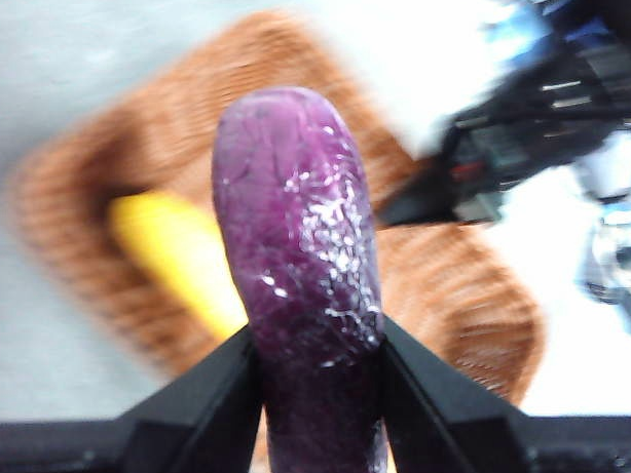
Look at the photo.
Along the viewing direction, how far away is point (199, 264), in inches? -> Depth: 11.6 inches.
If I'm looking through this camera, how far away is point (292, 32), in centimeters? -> It's 35.7 centimeters away.
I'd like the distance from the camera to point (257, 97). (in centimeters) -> Roughly 9.5 centimeters from the viewpoint.
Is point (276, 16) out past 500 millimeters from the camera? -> No.
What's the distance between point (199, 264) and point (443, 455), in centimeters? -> Straight line: 23.7 centimeters.
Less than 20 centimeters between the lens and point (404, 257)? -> No.
